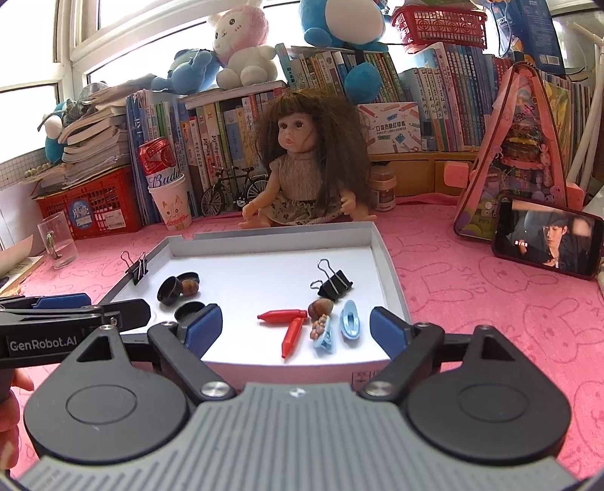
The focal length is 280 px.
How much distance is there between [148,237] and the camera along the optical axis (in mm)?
518

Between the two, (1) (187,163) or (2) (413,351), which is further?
(1) (187,163)

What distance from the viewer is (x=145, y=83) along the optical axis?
19.42 inches

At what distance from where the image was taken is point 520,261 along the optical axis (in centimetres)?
27.6

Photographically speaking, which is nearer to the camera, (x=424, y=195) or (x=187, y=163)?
(x=424, y=195)

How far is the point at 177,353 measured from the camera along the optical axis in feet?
0.227

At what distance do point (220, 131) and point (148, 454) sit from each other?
1.919 ft

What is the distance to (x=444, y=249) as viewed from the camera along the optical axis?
1.110ft

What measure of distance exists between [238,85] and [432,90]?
39.2 centimetres

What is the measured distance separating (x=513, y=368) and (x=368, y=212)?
1.288 feet

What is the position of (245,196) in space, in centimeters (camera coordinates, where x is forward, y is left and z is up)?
(56.1, 10.8, 9.0)

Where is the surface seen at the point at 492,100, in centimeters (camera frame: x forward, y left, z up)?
(44.9, -42.2, 30.4)

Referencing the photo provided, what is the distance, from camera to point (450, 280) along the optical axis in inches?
10.97

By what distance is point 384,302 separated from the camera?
263 millimetres

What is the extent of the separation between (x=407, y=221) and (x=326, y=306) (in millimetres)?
255

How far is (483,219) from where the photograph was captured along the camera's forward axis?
32.7 centimetres

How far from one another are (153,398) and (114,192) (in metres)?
0.636

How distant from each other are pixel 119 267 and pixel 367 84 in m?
0.548

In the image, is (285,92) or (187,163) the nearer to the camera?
(285,92)

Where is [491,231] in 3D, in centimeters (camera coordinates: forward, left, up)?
(32.4, -26.7, 1.2)

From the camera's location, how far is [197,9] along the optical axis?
0.538m

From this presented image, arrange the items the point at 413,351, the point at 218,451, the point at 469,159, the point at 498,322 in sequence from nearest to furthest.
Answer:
the point at 218,451 < the point at 413,351 < the point at 498,322 < the point at 469,159

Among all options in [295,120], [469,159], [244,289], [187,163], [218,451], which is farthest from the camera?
[187,163]
